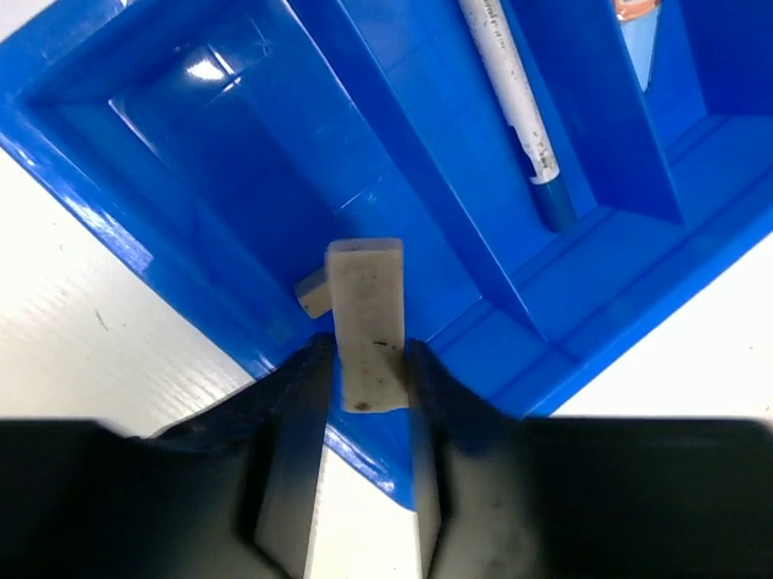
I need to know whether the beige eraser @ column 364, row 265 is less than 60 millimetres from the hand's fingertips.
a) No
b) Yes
b
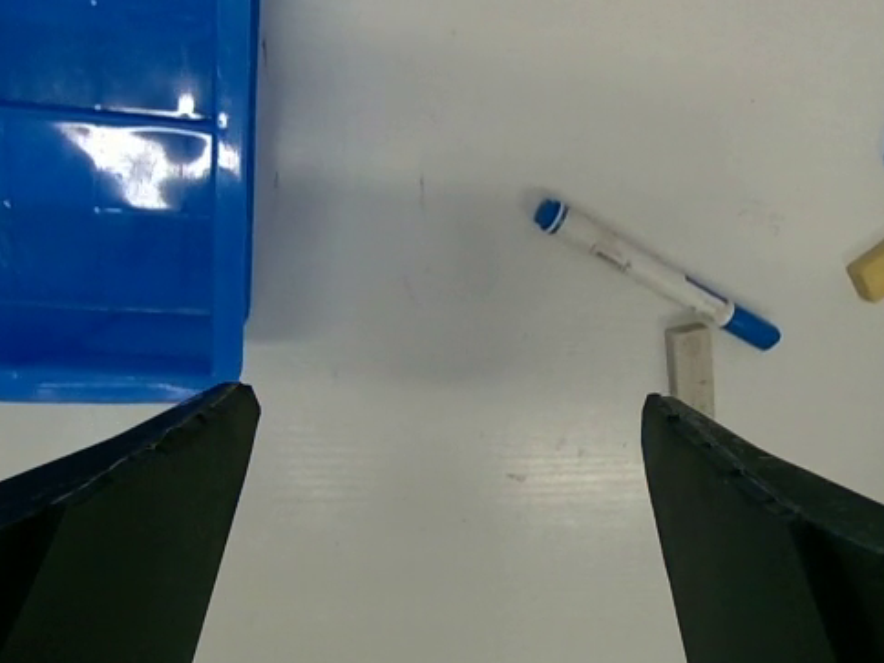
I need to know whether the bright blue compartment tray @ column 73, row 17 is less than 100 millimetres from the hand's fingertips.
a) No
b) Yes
a
